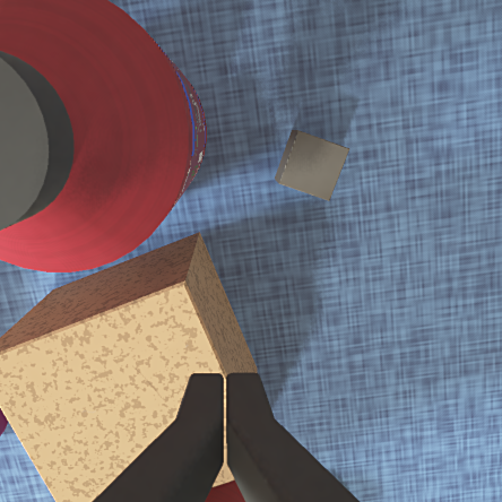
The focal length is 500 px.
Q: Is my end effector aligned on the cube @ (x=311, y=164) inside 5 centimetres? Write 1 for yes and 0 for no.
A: 0
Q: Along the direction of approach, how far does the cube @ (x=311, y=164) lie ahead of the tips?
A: around 7.0 centimetres
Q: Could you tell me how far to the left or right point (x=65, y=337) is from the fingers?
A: left 4.9 centimetres
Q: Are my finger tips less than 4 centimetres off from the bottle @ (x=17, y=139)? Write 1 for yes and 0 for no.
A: 0
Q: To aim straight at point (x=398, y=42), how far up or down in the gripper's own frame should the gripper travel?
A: up 10.6 centimetres
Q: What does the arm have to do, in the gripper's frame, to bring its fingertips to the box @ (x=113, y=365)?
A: left 3.5 centimetres, up 0.1 centimetres and forward 1.9 centimetres
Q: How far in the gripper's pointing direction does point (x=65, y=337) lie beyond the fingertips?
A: around 1.8 centimetres
